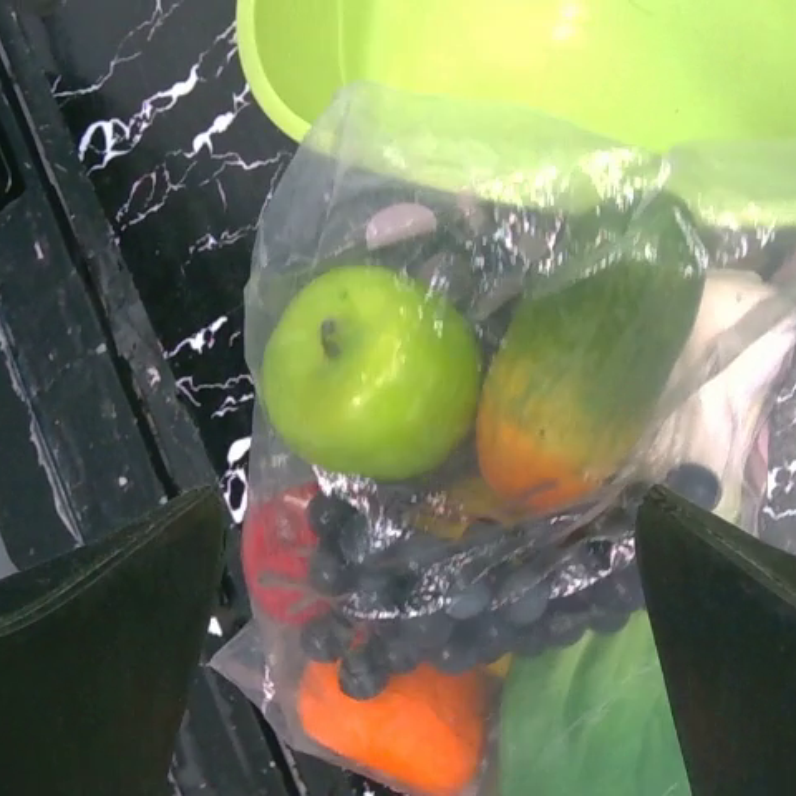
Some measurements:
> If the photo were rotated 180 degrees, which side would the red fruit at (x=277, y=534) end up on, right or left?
right
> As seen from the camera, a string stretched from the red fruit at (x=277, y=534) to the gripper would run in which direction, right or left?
right
